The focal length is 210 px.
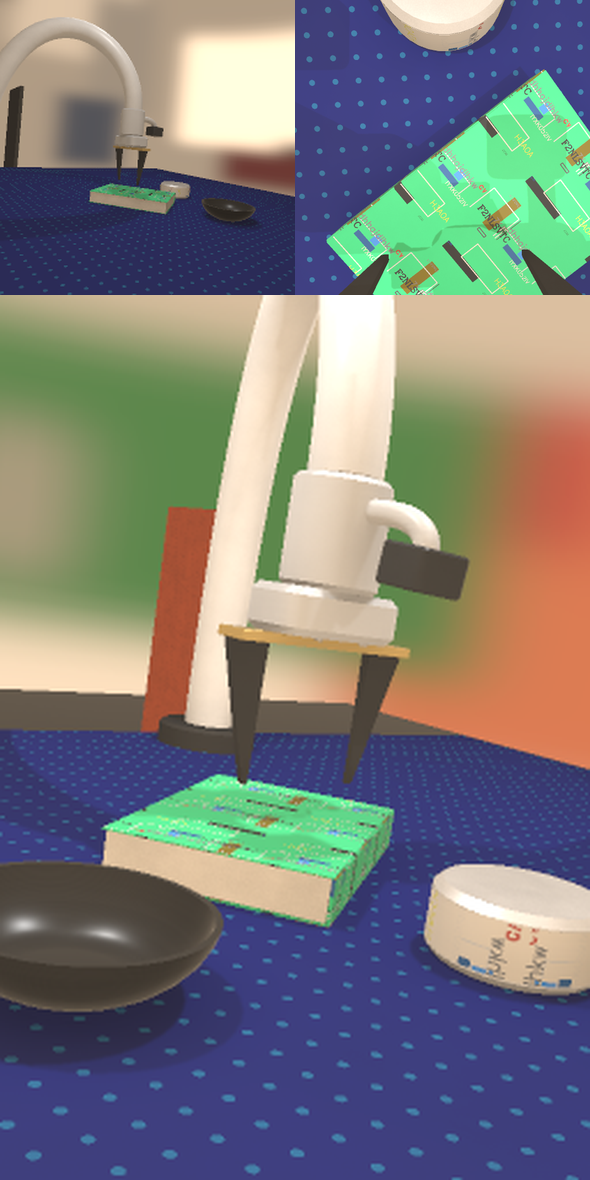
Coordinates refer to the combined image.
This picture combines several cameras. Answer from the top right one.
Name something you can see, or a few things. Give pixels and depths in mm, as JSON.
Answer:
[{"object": "book", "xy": [495, 206], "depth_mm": 139}]

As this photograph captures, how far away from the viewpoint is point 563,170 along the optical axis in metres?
0.136

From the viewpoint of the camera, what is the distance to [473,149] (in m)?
0.137

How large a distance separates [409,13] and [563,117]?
0.368 feet

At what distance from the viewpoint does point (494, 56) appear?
156 millimetres

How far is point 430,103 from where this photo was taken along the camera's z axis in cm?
16.1

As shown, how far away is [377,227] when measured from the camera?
0.143m

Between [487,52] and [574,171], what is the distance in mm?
104

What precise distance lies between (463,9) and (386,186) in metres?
0.129

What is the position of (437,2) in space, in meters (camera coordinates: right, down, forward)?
(-0.003, -0.082, 0.122)

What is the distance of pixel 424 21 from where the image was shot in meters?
0.123

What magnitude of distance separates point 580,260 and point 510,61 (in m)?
0.149

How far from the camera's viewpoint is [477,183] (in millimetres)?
139

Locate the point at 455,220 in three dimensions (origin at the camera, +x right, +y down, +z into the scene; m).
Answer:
(0.009, 0.048, 0.141)

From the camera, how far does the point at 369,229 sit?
0.470 ft

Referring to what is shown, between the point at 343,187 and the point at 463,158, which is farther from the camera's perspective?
the point at 343,187
